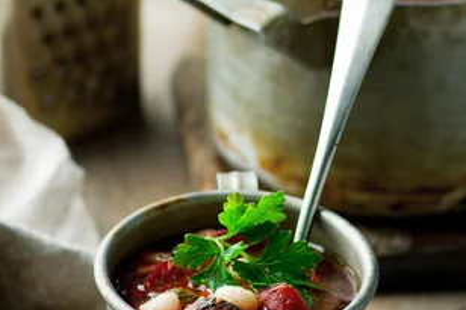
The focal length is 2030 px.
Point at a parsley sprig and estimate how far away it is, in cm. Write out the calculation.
Pixel: (238, 256)
Endpoints: (176, 247), (319, 254)
Size in pixels = sqrt((319 - 176)^2 + (254 - 247)^2) = 143 px
Actual size: about 5.0 cm
Depth = focal length * actual size / size in pixels = 2030 * 5.0 / 143 = 71.0 cm
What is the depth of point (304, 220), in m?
0.729
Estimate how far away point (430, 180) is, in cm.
82.4
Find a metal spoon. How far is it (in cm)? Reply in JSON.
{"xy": [351, 56], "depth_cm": 75.3}
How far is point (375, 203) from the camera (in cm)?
82.7
